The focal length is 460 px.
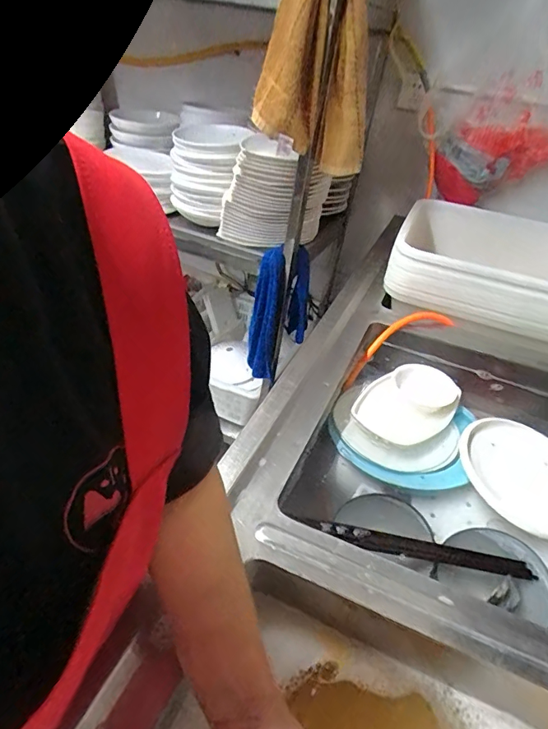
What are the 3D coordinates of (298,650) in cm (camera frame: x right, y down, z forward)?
(2.7, 31.9, 51.0)

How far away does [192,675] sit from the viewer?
0.381m

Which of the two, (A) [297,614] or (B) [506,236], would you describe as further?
(B) [506,236]

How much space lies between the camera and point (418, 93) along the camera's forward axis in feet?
4.147

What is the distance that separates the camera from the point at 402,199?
4.639 feet

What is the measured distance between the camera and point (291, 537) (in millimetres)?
527

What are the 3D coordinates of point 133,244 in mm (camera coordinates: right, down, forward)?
(-79, -67, 257)

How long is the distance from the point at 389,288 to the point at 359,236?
2.083 ft

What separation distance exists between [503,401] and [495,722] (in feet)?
1.762

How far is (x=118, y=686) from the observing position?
1.289ft

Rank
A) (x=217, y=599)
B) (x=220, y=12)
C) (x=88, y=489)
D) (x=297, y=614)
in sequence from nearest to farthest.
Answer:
(x=88, y=489) < (x=217, y=599) < (x=297, y=614) < (x=220, y=12)

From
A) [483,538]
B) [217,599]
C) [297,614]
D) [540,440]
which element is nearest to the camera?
[217,599]

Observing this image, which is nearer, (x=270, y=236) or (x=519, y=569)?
(x=519, y=569)

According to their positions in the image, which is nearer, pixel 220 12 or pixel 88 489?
pixel 88 489

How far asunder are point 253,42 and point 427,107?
586 mm

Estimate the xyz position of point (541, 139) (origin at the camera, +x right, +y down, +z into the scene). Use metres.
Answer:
(0.648, -0.545, 1.107)

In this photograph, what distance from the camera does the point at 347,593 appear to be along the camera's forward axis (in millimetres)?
482

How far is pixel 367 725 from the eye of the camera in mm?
466

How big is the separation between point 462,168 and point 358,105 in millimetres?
501

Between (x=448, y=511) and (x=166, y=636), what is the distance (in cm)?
41.5

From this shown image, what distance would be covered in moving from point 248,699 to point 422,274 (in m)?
0.802

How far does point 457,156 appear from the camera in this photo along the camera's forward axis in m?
1.251

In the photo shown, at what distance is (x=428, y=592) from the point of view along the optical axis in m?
0.491
